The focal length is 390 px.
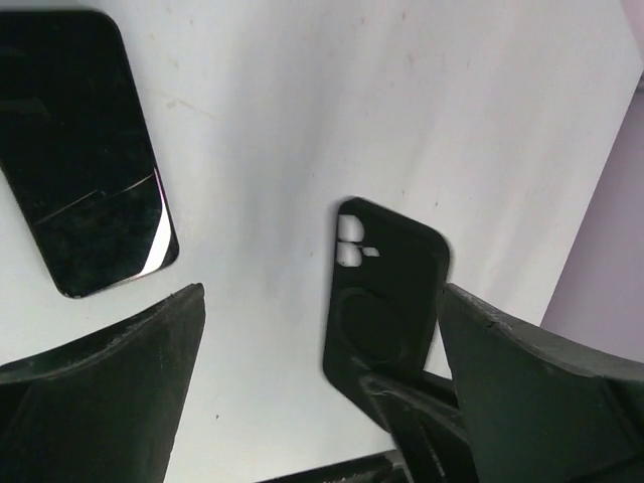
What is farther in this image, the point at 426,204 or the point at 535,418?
the point at 426,204

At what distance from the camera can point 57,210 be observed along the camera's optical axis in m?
0.207

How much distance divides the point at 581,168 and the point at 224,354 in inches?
24.12

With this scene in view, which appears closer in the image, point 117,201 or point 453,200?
point 117,201

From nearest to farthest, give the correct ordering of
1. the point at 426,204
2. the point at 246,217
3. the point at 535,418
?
1. the point at 535,418
2. the point at 246,217
3. the point at 426,204

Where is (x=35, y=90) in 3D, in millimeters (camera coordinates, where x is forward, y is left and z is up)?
(188, 140, 70)

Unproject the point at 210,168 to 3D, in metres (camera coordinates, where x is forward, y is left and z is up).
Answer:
(0.265, 0.078, 0.046)

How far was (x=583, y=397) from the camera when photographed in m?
0.065

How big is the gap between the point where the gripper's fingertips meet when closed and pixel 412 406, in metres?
0.110

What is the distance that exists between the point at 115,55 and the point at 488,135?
0.382 meters

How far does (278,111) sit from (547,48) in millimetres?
378

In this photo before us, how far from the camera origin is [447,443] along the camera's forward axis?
8.15 inches

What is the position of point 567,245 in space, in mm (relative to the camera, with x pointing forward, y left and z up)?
(681, -419, -15)

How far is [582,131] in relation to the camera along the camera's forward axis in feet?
1.938

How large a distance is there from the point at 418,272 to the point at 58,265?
0.636 ft

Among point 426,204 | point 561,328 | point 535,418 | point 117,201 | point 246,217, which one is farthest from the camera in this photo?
point 561,328

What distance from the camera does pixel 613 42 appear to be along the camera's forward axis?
571 millimetres

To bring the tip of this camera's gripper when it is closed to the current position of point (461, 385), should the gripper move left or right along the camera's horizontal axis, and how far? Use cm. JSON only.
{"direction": "right", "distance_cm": 4.4}

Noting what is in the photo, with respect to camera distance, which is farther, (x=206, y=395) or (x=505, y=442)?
(x=206, y=395)

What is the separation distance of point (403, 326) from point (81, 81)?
0.682 ft

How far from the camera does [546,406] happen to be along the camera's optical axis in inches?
2.97

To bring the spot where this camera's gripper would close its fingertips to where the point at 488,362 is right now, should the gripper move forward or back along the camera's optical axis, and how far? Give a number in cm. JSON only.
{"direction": "back", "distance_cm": 4.8}

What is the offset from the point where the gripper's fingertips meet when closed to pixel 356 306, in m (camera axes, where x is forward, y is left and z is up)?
(0.080, -0.019, -0.023)

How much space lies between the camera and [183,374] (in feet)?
0.410

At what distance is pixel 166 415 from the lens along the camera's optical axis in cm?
11.0

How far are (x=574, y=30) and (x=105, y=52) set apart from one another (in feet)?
1.788

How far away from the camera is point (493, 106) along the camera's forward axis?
0.438 metres
